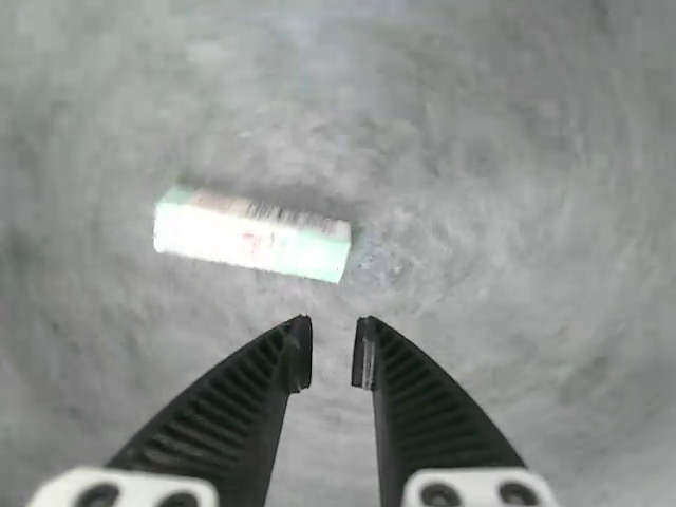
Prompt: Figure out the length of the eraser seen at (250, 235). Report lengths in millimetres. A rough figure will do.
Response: 59

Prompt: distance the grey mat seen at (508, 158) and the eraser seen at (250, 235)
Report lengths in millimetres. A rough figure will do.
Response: 83

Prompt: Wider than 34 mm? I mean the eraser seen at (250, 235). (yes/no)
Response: No.

